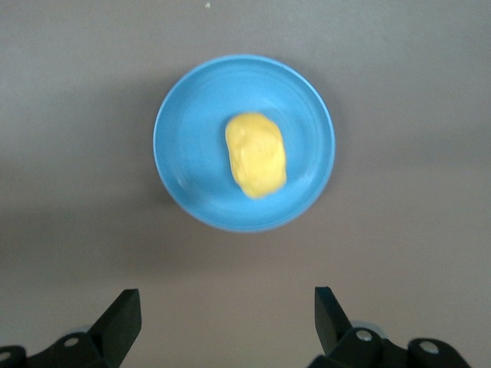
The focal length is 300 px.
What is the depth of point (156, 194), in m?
0.37
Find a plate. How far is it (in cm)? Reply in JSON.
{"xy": [229, 86], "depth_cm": 31.0}
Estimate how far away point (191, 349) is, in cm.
47.2
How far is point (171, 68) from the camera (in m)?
0.31
